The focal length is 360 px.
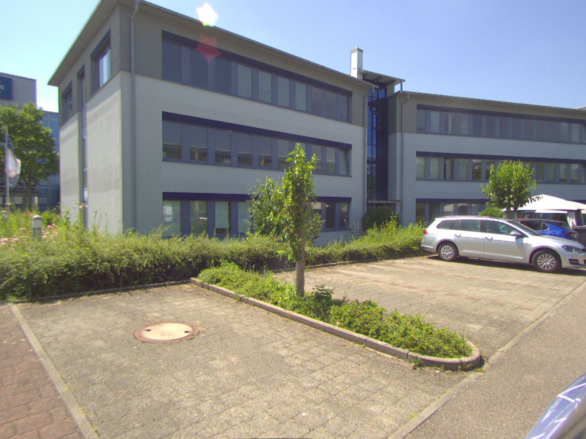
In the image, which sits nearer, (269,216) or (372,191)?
(269,216)

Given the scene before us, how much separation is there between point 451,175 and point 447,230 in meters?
17.0

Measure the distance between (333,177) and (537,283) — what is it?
1433 cm

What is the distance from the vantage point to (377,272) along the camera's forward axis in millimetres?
9147

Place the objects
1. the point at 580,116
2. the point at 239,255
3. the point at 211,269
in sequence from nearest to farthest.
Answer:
the point at 211,269 → the point at 239,255 → the point at 580,116

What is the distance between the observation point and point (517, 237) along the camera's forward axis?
10823 mm

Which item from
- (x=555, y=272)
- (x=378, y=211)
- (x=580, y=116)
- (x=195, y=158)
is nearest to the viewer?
(x=555, y=272)

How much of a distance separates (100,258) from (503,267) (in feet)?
33.9

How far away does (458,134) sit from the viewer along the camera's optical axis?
26.7 meters

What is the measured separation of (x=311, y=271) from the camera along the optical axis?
28.8ft

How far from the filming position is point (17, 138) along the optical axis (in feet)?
109

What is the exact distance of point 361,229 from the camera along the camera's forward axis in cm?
2359

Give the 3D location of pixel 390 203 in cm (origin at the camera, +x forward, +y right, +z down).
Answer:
(2611, 693, -111)

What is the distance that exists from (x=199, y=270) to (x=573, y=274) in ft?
31.1

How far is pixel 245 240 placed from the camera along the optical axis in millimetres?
8622

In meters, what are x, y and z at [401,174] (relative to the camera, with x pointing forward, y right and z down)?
(25.31, 7.42, -2.97)

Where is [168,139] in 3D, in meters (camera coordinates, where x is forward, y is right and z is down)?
(15.10, -5.26, -3.25)

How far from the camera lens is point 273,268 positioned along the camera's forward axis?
875 cm

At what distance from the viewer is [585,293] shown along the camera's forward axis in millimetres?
7265

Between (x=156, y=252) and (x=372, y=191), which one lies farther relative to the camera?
(x=372, y=191)

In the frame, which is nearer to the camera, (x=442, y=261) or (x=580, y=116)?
(x=442, y=261)

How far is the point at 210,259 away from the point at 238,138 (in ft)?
35.6

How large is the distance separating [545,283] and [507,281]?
741mm
